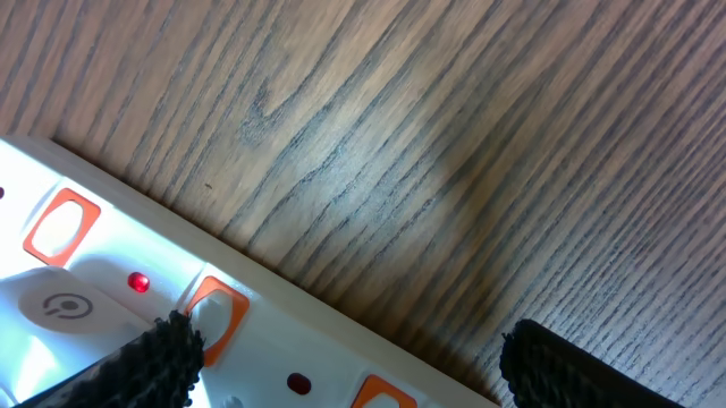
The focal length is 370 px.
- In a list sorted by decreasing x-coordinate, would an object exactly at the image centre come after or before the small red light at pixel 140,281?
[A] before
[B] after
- A
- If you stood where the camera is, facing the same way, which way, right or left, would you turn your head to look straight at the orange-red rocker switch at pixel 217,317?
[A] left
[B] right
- A
